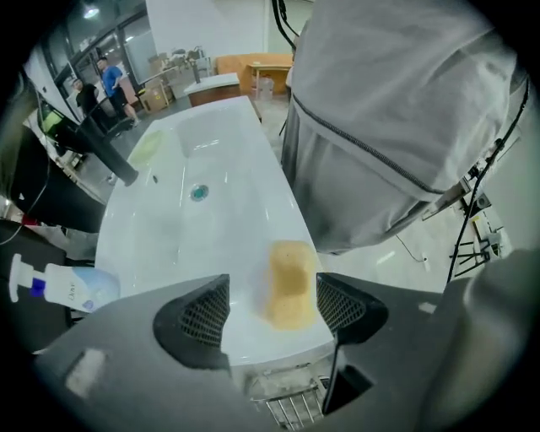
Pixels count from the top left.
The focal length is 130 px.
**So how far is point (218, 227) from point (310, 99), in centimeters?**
~30 cm.

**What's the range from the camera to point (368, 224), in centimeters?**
~17 cm.

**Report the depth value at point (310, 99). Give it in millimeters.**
~130 mm.

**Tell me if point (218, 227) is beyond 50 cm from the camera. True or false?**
False.

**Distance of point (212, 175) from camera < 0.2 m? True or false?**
False.

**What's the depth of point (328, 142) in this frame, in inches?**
~6 in.

